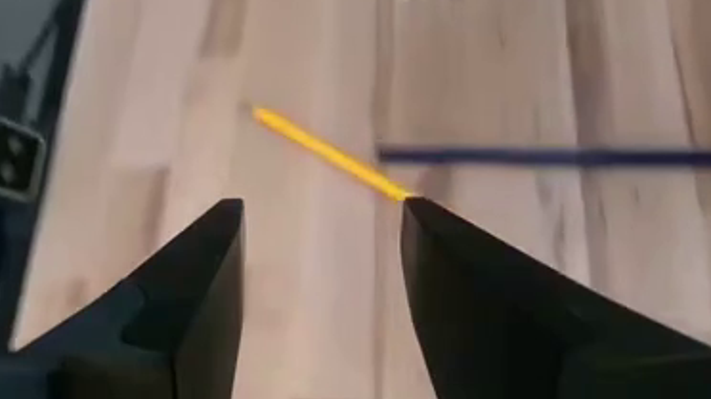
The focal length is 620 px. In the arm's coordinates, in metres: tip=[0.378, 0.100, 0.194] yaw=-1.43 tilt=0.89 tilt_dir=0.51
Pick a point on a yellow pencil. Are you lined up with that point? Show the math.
Yellow pencil: pixel (266, 115)
Where the gripper would land, going straight down: (478, 342)
Gap right in the image ≈ -0.099 m
Gap up in the image ≈ 0.126 m
Image right, in the arm's axes = (cos(yaw), sin(yaw)) = (cos(-1.43), sin(-1.43)) = (0.140, -0.990)
Image up, in the arm's axes = (-sin(yaw), cos(yaw)) = (0.990, 0.140)
Move = gap right * image right + gap up * image up = -0.099 * (0.140, -0.990) + 0.126 * (0.990, 0.140) = (0.111, 0.116) m
Target = tip + move = (0.378, 0.100) + (0.111, 0.116) = (0.489, 0.216) m
Length of the move = sqrt(0.111^2 + 0.116^2) = 0.161 m
Lined up (within 0.02 m)? 0.161 >= 0.02, so no
